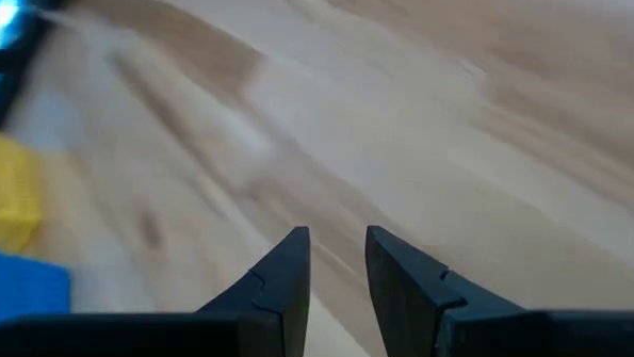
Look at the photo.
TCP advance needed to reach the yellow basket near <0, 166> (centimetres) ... 26.7
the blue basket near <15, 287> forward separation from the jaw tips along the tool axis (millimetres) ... 126
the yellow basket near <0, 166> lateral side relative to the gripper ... left
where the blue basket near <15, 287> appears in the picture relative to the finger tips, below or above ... below
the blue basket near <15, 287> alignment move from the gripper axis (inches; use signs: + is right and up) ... (-9.5, -4.6)
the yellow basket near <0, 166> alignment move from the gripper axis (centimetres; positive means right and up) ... (-35.4, -6.3)
